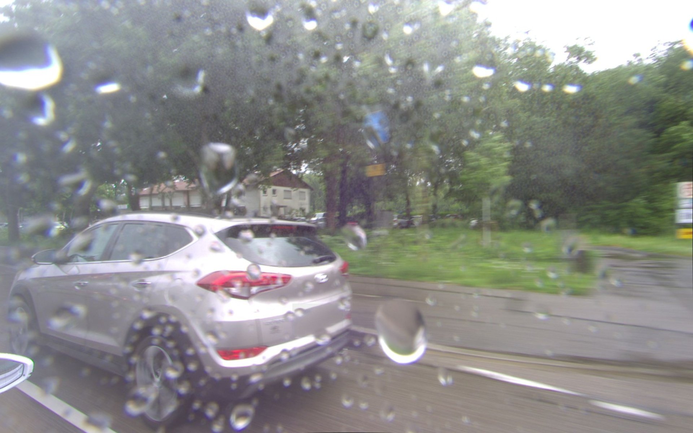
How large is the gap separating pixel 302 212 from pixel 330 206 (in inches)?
1644

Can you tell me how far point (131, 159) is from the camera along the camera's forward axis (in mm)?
15223

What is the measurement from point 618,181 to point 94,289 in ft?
82.7

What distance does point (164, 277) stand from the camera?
106 inches

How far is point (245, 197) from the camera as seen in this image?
54289mm

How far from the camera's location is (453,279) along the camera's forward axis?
8.39m

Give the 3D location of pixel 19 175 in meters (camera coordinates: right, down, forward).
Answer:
(-22.44, -3.15, 24.28)

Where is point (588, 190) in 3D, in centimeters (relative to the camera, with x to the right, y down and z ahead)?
(1555, -201, 2278)

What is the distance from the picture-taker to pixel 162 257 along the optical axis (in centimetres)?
310

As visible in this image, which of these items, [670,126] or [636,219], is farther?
[670,126]

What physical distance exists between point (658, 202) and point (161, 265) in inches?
1025

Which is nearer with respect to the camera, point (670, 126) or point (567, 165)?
point (567, 165)

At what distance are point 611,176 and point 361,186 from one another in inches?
596

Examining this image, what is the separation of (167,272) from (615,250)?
17604 millimetres

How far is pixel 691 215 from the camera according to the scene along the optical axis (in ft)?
48.8

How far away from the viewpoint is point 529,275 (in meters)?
7.89

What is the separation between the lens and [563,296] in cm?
681

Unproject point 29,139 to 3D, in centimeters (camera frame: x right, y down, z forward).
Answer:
(-1503, -382, 1679)

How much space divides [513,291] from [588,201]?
19865mm

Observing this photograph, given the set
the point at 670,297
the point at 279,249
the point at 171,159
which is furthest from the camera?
the point at 171,159

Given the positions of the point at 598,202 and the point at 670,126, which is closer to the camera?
the point at 598,202

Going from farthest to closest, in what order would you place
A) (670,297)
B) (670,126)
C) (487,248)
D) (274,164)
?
(670,126)
(487,248)
(274,164)
(670,297)

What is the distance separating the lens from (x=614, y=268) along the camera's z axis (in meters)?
9.90
